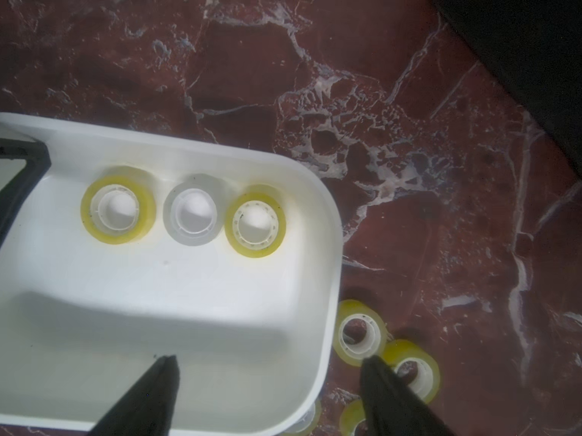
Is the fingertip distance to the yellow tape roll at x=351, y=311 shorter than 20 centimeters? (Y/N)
Y
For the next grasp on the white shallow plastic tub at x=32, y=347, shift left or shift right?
Left!
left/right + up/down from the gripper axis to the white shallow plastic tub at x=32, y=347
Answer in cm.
Move 17.1 centimeters left and 6.9 centimeters down.
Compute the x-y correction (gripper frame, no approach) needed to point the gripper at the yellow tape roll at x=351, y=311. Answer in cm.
Move 6.7 centimeters right and 6.6 centimeters down.
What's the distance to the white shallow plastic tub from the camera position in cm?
18.4 centimeters from the camera.
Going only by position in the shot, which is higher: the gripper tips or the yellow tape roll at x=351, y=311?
In the shot, the yellow tape roll at x=351, y=311 appears higher than the gripper tips.
